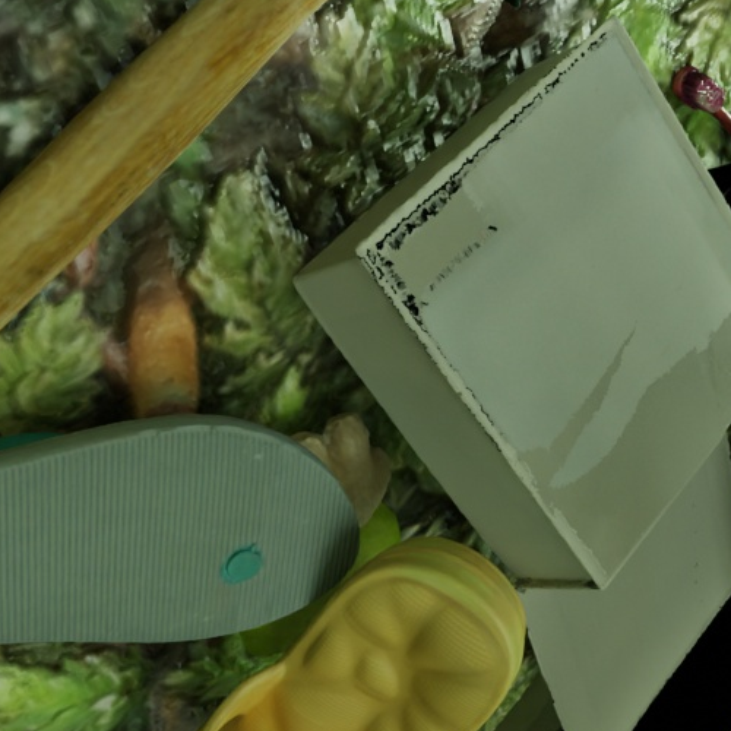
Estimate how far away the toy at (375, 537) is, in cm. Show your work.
Endpoints: (349, 415), (284, 653)
Actual size: about 11.2 cm
Apparent size = sqrt((349 - 284)^2 + (653 - 415)^2) = 247 px
Focal length: about 1340 px
Depth = focal length * actual size / apparent size = 1340 * 11.2 / 247 = 60.8 cm
